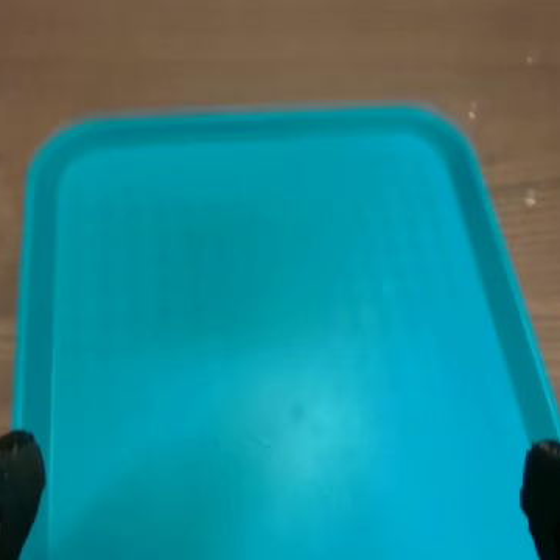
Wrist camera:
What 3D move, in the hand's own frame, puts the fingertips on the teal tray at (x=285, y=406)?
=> 0.001 m right / 0.122 m down / 0.161 m forward
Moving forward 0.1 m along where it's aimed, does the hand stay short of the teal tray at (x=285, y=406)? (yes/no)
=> yes
